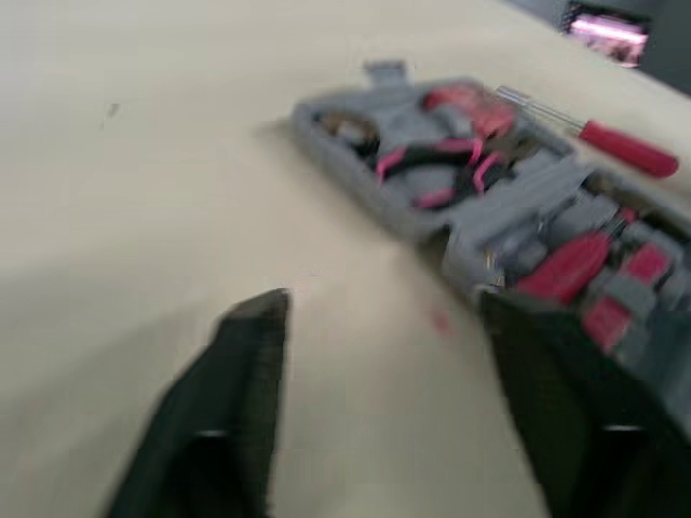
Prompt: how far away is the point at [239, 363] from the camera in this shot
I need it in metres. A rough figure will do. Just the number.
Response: 0.07

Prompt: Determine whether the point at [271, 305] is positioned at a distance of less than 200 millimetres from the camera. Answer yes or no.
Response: yes

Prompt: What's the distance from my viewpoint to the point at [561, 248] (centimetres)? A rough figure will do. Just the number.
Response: 23

